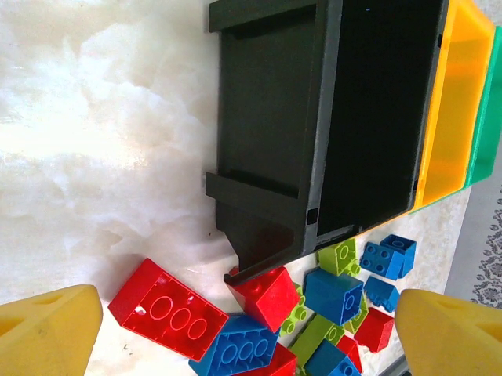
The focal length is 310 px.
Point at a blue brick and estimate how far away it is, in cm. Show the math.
Position in the image: (332, 295)
Opposite edges: (327, 318), (335, 277)
Apparent span = √((335 − 327)² + (318 − 277)²) = 42 px
Actual span ≈ 3.6 cm
Distance = focal length × actual span / apparent span = 310 × 3.6 / 42 = 26.6 cm
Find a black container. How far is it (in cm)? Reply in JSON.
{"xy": [326, 80], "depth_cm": 11.8}
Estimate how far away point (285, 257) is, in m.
0.14
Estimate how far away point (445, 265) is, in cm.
63.0
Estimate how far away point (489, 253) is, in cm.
68.1
